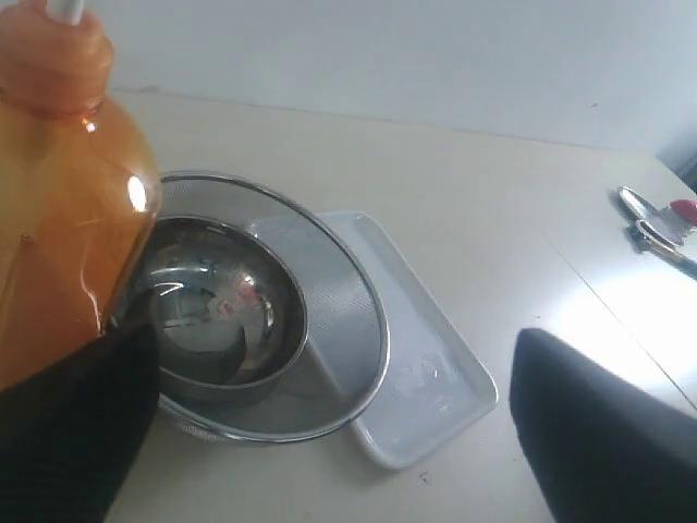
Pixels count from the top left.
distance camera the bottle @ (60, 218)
0.196 m

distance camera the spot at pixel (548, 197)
1.026 m

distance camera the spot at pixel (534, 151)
1.181 m

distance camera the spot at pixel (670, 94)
1.466 m

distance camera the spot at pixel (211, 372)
0.353 m

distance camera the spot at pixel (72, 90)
0.187 m

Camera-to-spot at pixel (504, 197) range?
0.921 m

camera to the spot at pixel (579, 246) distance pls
0.940 m

